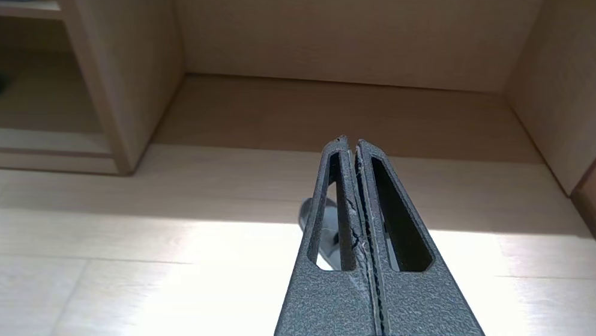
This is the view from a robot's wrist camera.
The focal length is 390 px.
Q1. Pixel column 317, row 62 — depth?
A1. It's roughly 52.9 inches from the lens.

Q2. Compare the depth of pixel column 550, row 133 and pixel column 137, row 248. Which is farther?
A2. Pixel column 550, row 133 is further.

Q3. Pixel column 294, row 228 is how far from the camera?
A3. I'd estimate 36.1 inches.

